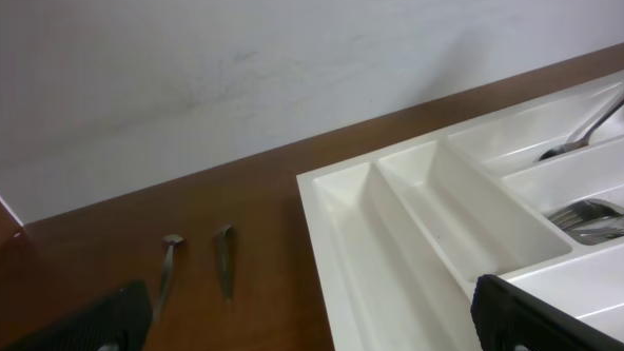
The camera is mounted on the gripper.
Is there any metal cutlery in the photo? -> Yes, there is metal cutlery in view.
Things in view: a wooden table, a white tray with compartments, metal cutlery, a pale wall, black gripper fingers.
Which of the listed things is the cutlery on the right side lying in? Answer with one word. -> Tray
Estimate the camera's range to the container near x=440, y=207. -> It's about 0.371 m away.
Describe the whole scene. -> A white tray divided into compartments sits on a dark brown wooden table, with some metal cutlery in its right-hand sections. Two slim utensils lie on the table to the left of the tray. A plain pale wall is behind the table, and the black gripper fingers show at the bottom corners.
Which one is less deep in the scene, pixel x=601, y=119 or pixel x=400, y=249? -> The closer one is pixel x=400, y=249.
